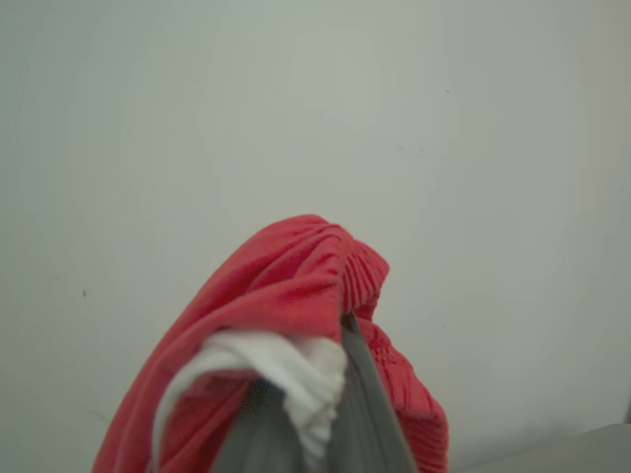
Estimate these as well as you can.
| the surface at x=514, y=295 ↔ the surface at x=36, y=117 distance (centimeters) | 77.8 |
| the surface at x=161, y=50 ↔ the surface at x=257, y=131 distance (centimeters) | 13.0 |
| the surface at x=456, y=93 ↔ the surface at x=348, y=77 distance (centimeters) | 17.4 |
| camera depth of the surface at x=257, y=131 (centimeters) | 40.2 |
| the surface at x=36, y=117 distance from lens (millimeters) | 333 |
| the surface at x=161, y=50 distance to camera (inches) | 14.2 |
